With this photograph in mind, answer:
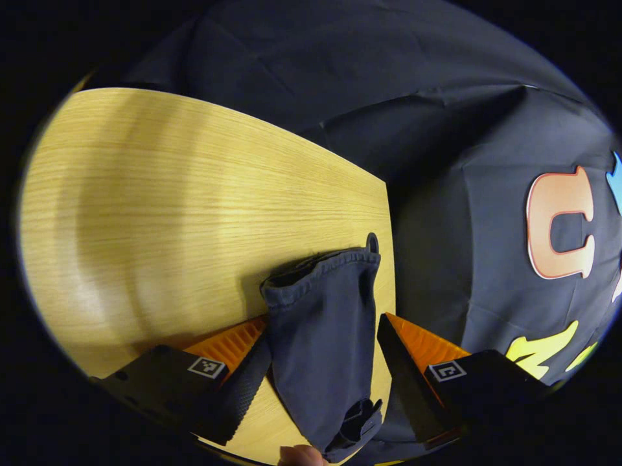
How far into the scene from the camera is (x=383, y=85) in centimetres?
34.2

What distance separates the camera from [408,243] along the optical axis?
40.1cm

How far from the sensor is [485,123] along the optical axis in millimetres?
264

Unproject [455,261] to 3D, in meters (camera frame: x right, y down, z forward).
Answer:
(0.287, 0.064, 0.340)

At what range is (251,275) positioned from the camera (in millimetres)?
143

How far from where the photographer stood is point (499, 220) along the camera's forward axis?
282 millimetres

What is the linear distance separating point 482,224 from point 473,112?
293mm

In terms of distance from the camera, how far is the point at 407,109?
35.7 cm

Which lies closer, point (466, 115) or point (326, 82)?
point (466, 115)

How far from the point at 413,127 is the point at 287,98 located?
1.038ft

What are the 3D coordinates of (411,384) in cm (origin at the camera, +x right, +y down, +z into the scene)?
(4.3, 7.9, 6.1)

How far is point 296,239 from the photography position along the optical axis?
7.28 inches

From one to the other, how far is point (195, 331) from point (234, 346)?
0.101ft

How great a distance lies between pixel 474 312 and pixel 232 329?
0.461 metres

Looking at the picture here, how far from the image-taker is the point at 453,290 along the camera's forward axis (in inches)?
13.46

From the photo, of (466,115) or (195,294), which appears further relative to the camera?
(466,115)

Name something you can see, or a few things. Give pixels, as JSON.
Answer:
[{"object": "pale wooden table", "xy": [183, 213]}, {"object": "jeans", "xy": [321, 336]}]
